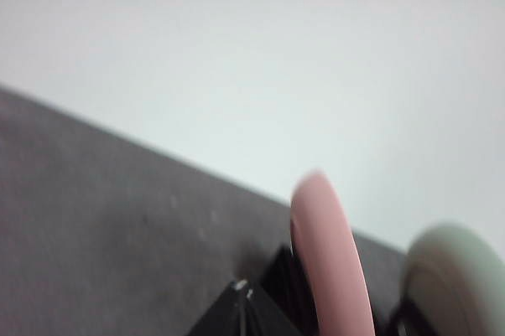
In the tool frame, the up-or-down offset from the tool line to the green plate @ (455, 310) is 5.3 inches down.
Projected onto the approach axis, the distance from the fingertips to the green plate @ (455, 310) comes to 6.9 inches.
Straight-line range from the fingertips to the pink plate @ (330, 276): 5.8 inches.
The left/right gap between the gripper fingers and the green plate @ (455, 310) measures 7.2 inches right.
